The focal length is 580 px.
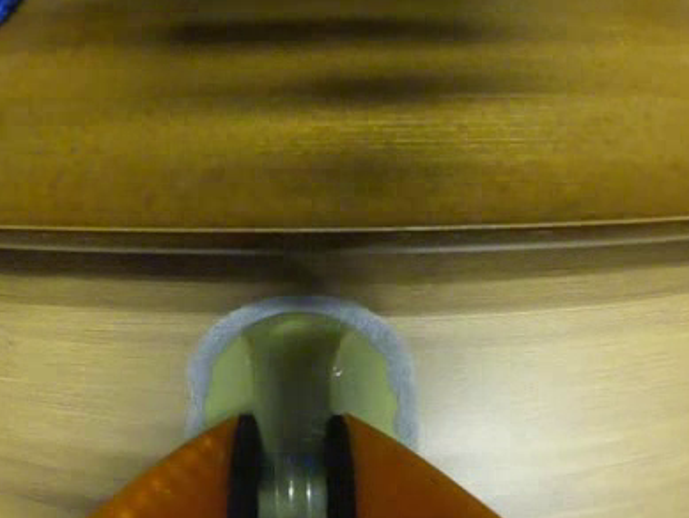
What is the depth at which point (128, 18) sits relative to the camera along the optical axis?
0.119m

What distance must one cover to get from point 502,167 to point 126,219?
0.070 metres

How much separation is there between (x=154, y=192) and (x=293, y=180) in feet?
0.085

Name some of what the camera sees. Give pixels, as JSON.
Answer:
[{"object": "round translucent knob", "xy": [298, 364]}]

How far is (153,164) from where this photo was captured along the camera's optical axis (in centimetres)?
10.4

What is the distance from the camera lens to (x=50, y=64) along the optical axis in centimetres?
11.4

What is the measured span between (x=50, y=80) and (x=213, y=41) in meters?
0.039

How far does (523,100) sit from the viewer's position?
11.0 cm

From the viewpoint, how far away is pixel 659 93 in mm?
112

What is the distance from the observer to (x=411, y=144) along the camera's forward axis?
10.6 centimetres

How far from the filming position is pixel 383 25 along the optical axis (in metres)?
0.117

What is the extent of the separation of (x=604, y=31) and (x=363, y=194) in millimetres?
78

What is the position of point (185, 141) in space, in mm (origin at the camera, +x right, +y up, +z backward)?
(-31, 26, -106)

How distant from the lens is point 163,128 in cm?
10.7

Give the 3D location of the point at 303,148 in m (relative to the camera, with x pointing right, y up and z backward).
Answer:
(-0.007, 0.024, -0.106)
